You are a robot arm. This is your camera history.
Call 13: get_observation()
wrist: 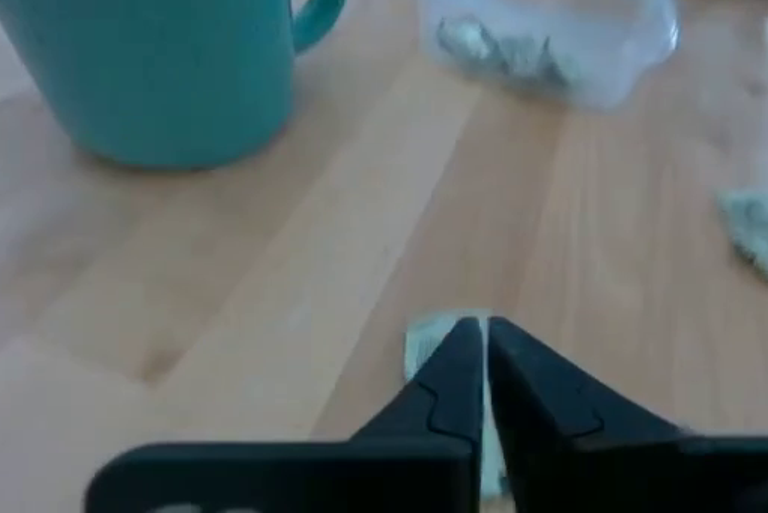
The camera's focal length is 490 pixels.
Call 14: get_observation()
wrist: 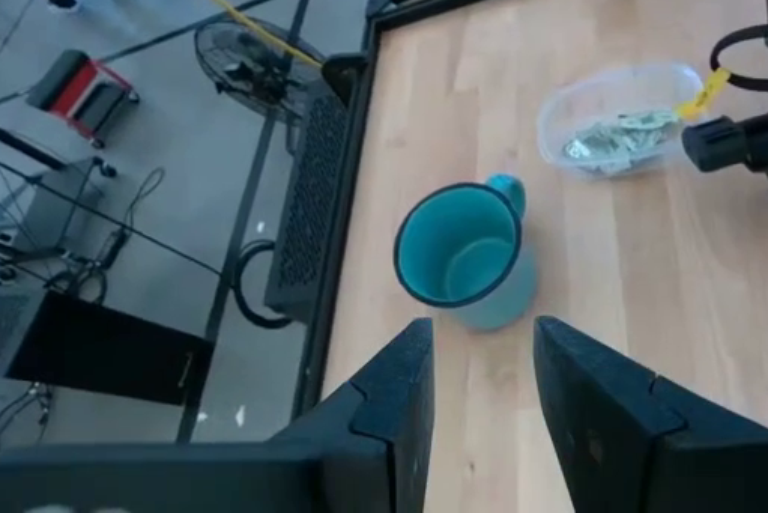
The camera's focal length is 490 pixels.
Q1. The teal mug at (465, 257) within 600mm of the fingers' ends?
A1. Yes.

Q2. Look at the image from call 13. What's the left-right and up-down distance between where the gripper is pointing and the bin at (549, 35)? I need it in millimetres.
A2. 50 right, 74 up

